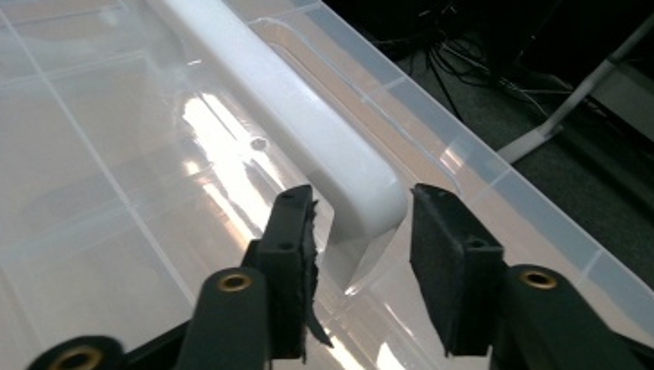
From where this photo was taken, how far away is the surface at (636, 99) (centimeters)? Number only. 128.9
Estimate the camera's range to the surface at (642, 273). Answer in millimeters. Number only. 1270
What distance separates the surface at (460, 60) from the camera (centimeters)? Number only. 178.7
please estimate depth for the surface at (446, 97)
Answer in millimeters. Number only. 1600
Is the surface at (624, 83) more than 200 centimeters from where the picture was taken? no
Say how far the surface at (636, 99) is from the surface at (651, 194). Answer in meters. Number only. 0.471
